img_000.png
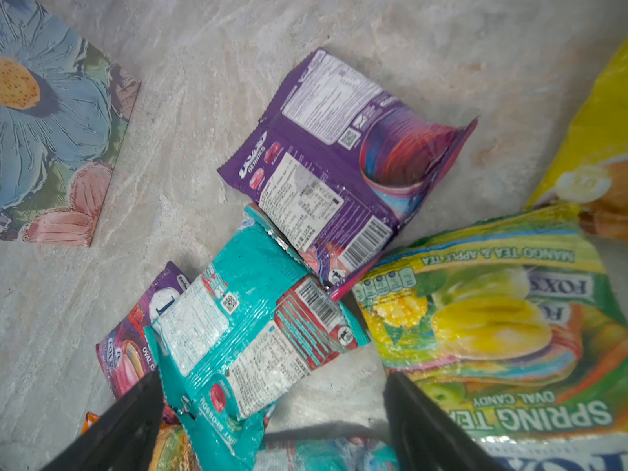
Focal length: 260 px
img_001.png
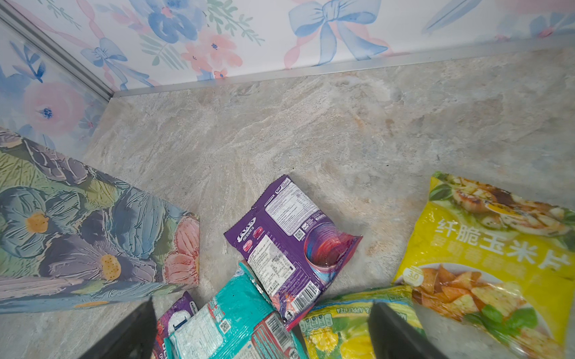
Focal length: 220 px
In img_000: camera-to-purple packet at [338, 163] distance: 18.8 centimetres
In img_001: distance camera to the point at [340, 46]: 43.0 centimetres
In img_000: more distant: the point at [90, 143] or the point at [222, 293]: the point at [90, 143]
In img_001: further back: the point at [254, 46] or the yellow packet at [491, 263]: the point at [254, 46]
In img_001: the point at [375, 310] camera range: 9.5 centimetres
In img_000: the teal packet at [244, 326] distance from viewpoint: 19.1 centimetres
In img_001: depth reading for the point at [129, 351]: 6.0 centimetres
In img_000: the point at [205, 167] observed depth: 26.2 centimetres
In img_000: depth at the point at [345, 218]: 18.6 centimetres
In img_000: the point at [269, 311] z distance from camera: 18.6 centimetres
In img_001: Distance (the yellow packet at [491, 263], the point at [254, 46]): 47.1 centimetres
